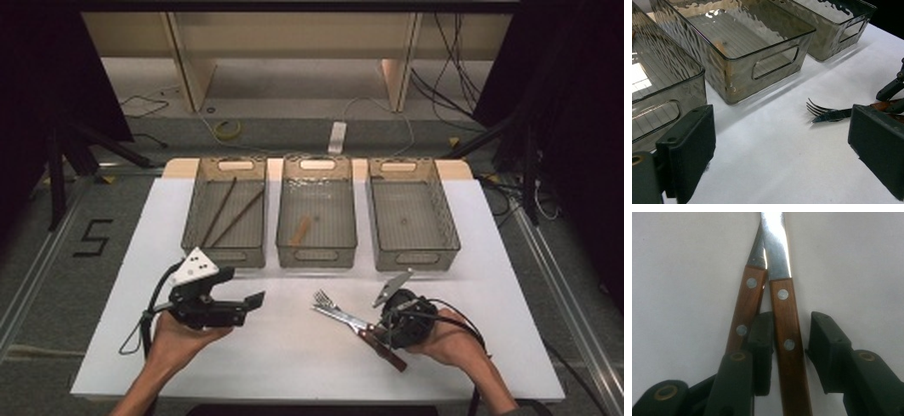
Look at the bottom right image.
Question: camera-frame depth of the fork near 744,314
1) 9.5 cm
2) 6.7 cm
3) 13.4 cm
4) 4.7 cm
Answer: 1)

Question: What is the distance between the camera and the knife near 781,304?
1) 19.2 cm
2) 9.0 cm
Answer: 2)

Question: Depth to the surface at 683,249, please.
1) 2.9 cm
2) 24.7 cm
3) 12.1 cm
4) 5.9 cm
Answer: 3)

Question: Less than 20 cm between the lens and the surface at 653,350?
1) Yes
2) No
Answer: 1)

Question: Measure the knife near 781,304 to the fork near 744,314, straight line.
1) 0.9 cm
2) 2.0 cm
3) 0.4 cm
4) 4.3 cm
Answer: 2)

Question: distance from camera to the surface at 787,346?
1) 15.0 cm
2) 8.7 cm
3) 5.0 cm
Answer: 2)

